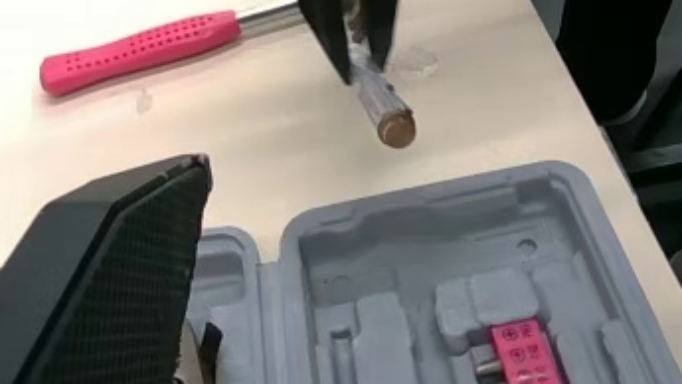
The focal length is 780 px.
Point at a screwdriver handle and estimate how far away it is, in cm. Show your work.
Location: (188, 38)
Edge pixels: (40, 80), (240, 24)
Size in the image = √((240 - 40)² + (80 - 24)²) = 208 px
Physical size ≈ 10.3 cm
Distance from the camera = focal length · physical size / size in the image = 780 · 10.3 / 208 = 38.6 cm
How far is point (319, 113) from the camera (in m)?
0.36
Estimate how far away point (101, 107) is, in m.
0.38
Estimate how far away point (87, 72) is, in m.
0.39
